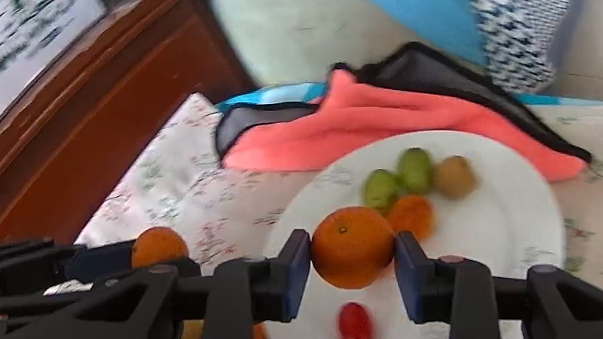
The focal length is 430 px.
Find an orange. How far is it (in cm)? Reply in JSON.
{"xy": [354, 241], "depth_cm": 13.9}
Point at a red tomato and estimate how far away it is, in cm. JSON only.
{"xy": [354, 322], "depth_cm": 22.7}
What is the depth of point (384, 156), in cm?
33.2
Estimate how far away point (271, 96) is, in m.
0.50
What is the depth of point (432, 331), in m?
0.22
